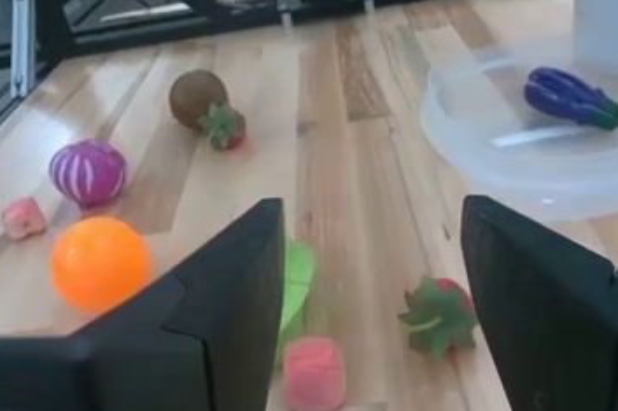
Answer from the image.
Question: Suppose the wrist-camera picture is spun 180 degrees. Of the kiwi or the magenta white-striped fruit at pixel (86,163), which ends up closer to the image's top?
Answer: the magenta white-striped fruit

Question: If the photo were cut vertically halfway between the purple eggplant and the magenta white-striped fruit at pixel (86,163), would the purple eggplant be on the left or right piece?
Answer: right

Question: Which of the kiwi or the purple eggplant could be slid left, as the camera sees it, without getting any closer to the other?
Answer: the kiwi

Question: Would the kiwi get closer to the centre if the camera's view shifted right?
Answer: no

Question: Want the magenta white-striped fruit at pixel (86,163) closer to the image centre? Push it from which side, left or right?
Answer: left

